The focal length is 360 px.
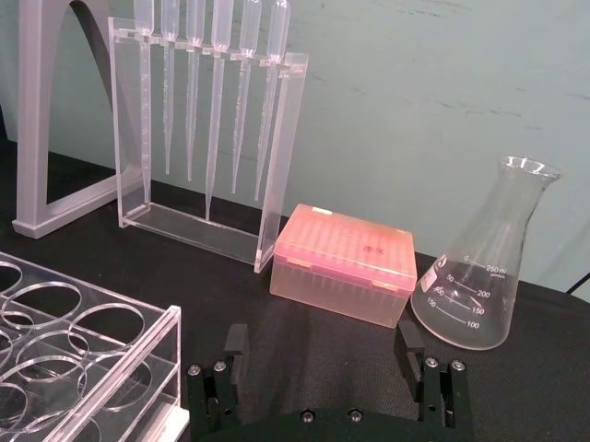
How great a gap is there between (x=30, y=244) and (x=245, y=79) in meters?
0.24

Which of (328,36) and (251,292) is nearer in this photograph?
(251,292)

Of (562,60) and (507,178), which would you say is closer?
(507,178)

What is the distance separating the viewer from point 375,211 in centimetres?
75.5

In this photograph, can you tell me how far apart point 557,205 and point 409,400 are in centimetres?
60.2

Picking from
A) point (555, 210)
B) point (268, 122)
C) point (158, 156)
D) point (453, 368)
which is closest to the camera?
point (453, 368)

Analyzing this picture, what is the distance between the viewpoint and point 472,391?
26.0cm

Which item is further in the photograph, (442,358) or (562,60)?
(562,60)

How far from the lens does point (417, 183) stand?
70.8cm

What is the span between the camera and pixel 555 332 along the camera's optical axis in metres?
0.34

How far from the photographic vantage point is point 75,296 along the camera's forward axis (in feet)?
0.90

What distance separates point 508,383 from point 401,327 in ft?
0.59

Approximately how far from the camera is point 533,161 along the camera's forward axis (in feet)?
0.89

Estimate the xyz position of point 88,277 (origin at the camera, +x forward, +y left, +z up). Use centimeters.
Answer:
(29.6, 16.9, -4.6)

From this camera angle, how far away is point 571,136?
23.86 inches

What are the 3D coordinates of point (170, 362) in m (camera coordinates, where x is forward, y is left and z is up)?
(0.182, 0.063, -0.071)

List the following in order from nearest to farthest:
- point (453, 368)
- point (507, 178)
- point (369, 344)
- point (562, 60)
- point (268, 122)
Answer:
point (453, 368)
point (507, 178)
point (369, 344)
point (268, 122)
point (562, 60)

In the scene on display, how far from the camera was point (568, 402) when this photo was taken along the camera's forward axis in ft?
0.89

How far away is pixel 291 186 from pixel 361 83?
246 mm

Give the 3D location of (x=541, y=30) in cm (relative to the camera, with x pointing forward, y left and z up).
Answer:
(55.4, -38.1, 29.5)

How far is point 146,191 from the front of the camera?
0.37 m

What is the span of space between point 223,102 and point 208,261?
0.47 meters

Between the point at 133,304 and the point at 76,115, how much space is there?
31.40 inches
